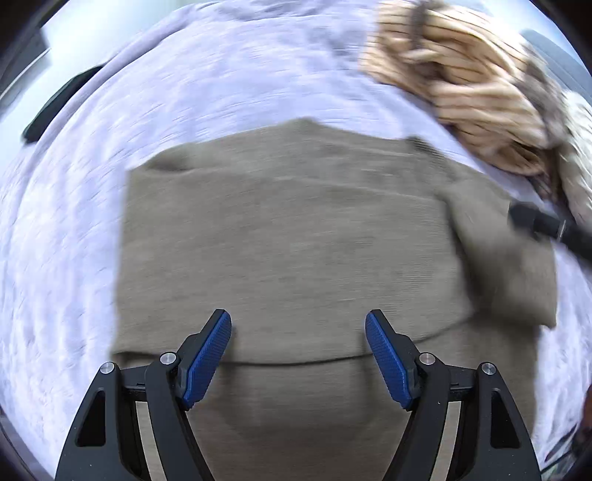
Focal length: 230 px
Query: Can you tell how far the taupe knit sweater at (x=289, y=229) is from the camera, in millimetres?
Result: 155 millimetres
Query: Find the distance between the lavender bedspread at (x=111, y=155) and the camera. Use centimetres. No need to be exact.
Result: 19 centimetres
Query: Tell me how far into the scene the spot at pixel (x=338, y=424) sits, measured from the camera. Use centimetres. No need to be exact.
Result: 11 centimetres
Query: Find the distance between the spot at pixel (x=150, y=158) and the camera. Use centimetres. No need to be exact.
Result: 19 centimetres
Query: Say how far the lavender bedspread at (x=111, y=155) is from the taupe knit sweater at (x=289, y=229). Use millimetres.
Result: 250 millimetres
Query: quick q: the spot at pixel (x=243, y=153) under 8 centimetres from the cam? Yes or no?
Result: No
